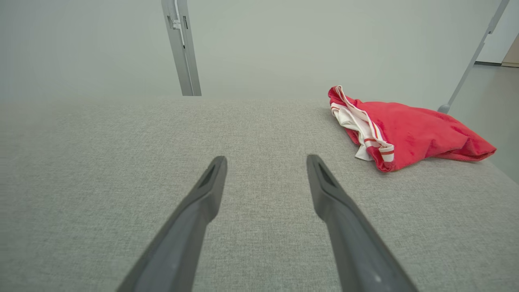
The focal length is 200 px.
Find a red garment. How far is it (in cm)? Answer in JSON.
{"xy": [406, 134], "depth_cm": 27.4}
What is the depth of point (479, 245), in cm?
17.7
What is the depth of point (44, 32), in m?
0.64
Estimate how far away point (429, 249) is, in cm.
17.5
